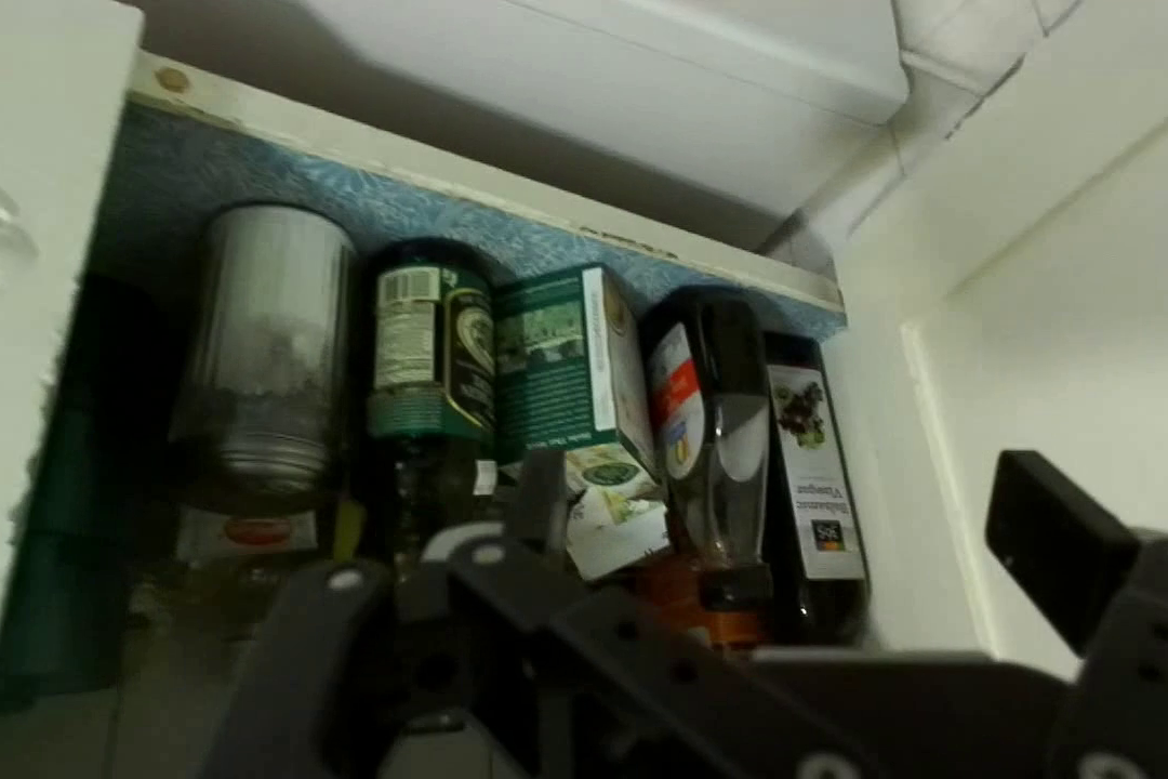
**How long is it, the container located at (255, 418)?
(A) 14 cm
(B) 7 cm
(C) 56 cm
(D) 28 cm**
A

